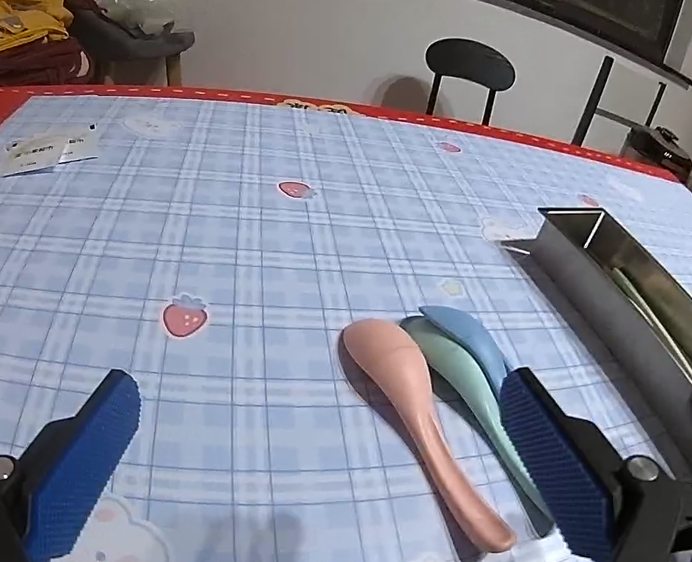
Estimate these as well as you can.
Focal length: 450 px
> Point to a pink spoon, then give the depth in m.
(x=412, y=410), 0.209m
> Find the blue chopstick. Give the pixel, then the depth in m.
Blue chopstick not found
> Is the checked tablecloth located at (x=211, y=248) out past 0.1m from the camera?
Yes
